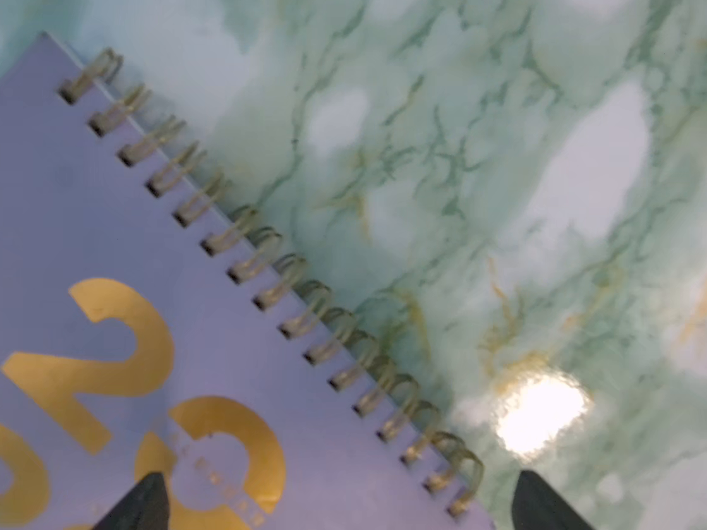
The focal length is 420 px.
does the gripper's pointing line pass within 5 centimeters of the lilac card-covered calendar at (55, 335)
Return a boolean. False
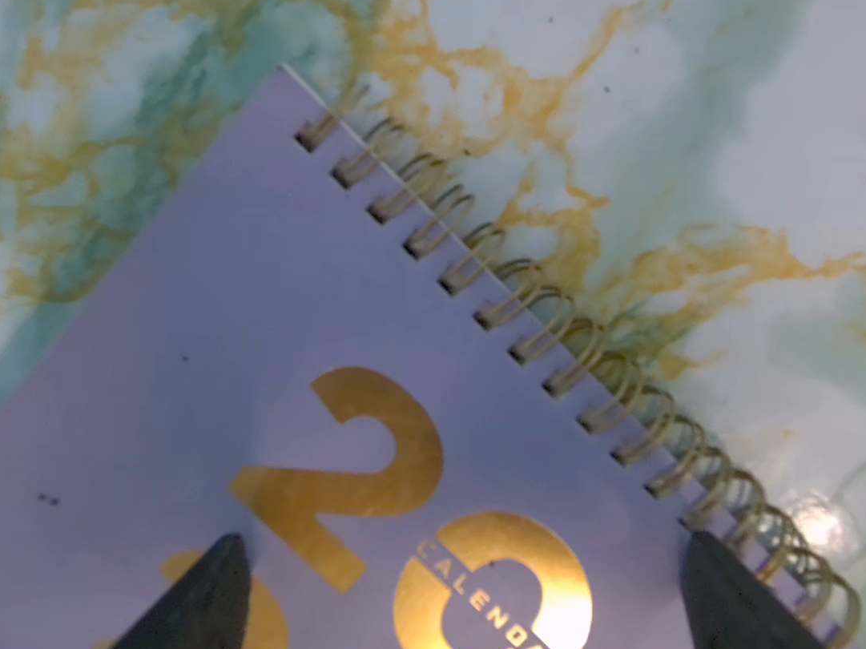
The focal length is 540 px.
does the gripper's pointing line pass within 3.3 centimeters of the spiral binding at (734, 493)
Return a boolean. False
